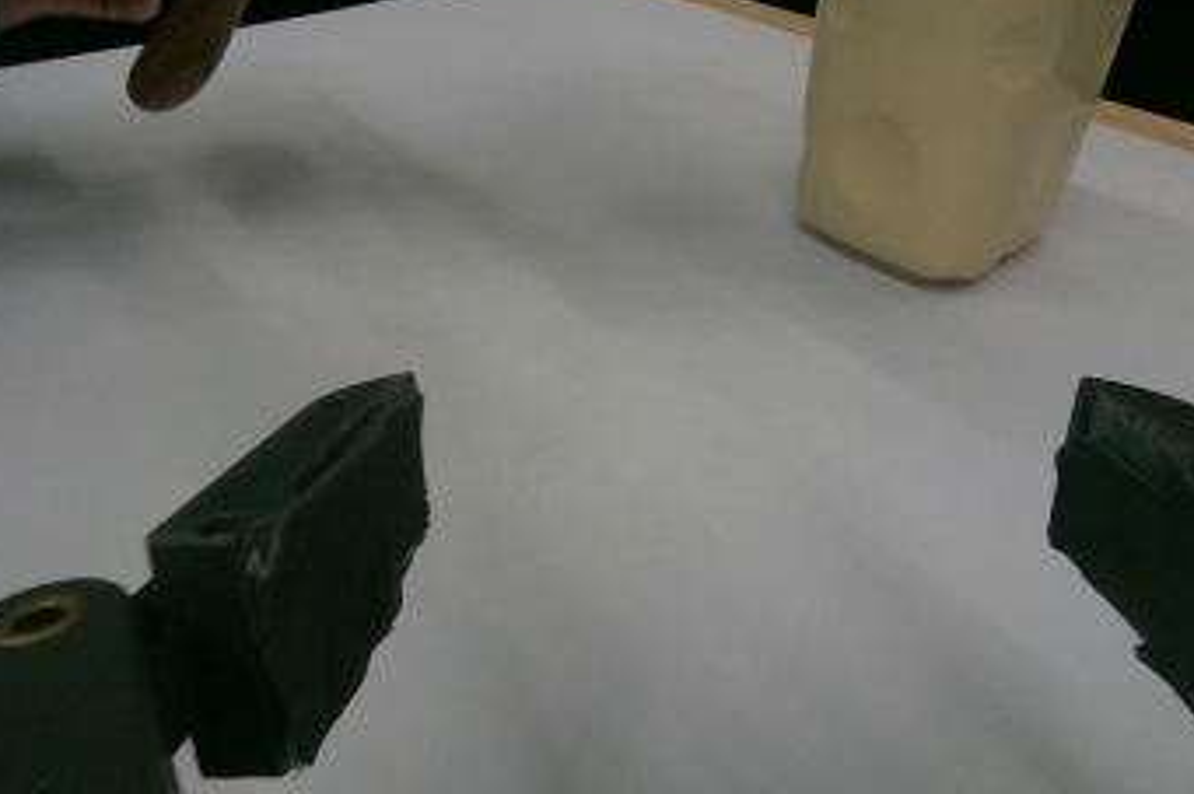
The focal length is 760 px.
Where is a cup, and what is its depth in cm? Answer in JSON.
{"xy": [954, 103], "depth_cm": 22.9}
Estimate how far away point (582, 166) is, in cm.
34.8
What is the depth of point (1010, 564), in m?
0.183
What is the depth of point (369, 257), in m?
0.288
